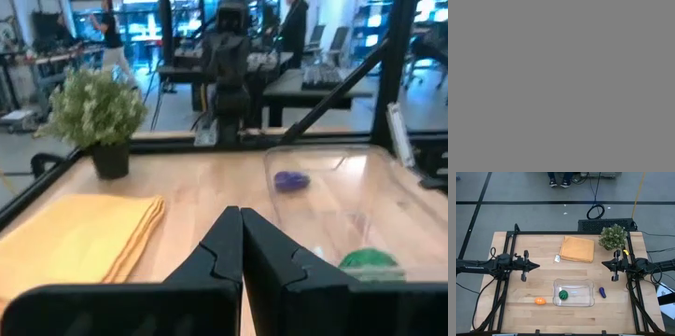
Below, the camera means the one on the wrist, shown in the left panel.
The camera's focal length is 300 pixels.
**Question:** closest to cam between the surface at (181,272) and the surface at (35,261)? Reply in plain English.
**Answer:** The surface at (181,272) is nearer.

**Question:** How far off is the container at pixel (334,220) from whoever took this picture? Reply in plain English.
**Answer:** Close to 18.1 inches.

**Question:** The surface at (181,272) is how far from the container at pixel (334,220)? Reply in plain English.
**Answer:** They're about 17.2 inches apart.

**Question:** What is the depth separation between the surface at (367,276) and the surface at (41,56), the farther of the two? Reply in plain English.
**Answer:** The gap is 129.7 inches.

